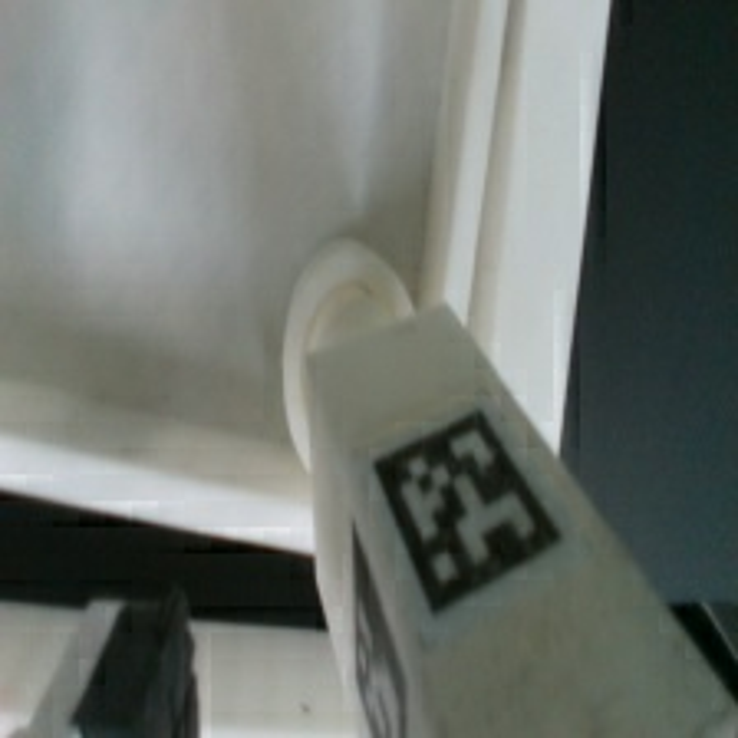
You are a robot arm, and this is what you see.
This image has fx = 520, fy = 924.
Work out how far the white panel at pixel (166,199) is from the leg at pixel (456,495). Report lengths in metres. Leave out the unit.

0.093

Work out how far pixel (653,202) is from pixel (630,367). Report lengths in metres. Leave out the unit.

0.029

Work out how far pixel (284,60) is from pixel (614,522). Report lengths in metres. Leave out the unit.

0.127

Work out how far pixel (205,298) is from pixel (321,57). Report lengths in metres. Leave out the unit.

0.047

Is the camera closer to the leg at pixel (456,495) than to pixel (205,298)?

Yes

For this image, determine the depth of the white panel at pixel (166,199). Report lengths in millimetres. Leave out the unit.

133

